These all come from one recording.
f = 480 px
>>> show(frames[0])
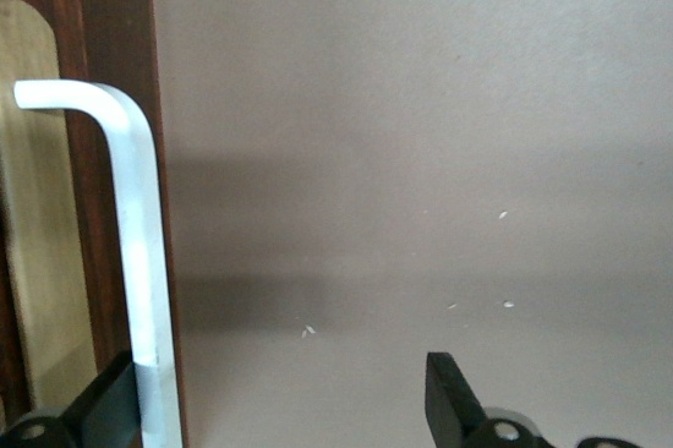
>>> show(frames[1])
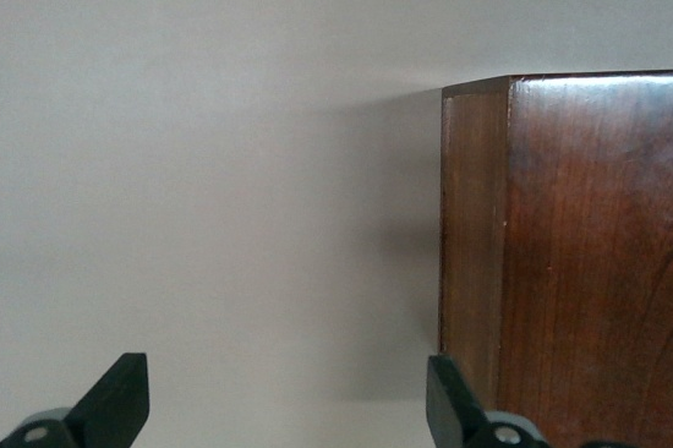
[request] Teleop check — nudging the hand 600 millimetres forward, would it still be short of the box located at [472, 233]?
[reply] no
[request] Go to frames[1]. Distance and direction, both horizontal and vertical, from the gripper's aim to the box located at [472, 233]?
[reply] right: 160 millimetres, up: 5 millimetres
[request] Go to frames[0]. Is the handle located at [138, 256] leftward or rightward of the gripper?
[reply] left
